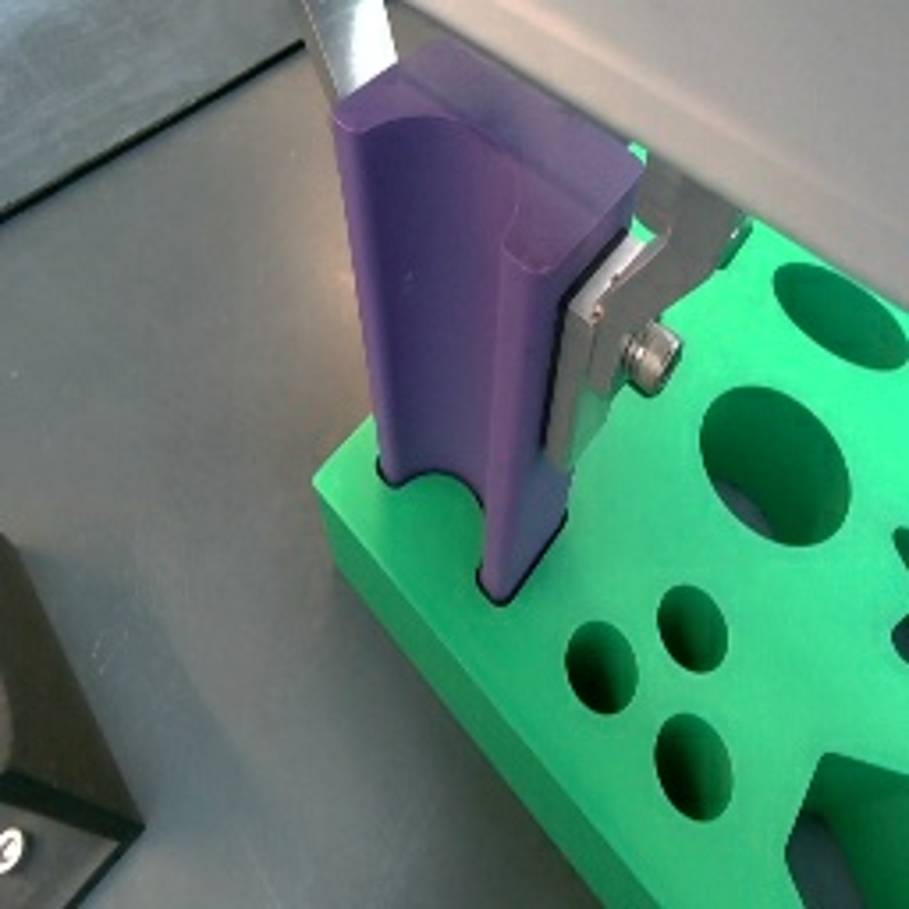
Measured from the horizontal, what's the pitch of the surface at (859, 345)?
88 degrees
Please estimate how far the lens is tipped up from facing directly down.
35 degrees
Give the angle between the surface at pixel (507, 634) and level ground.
4 degrees
